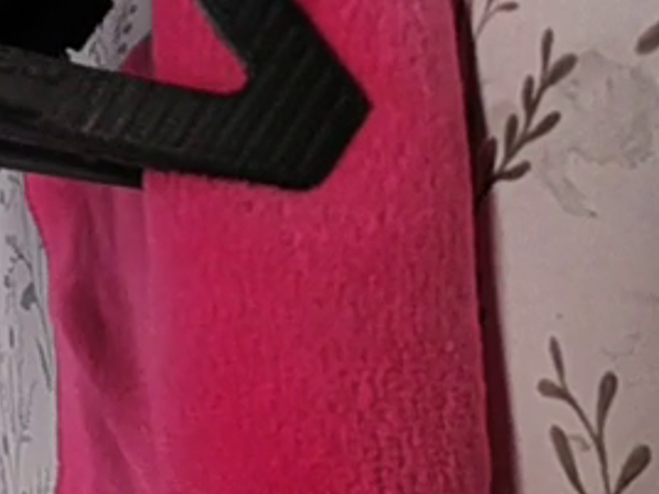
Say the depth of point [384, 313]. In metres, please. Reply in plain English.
Point [384, 313] appears at a camera distance of 0.107 metres.
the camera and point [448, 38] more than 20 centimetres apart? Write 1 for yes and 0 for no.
0
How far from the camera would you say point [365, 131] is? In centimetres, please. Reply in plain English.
Along the camera's viewing axis, point [365, 131] is 11.0 centimetres out.
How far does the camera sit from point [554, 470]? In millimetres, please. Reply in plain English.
The depth of point [554, 470] is 117 millimetres.
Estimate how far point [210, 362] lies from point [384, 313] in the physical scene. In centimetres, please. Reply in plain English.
Between point [384, 313] and point [210, 362], the distance is 2.4 centimetres.
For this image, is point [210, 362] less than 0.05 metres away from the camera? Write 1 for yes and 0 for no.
0
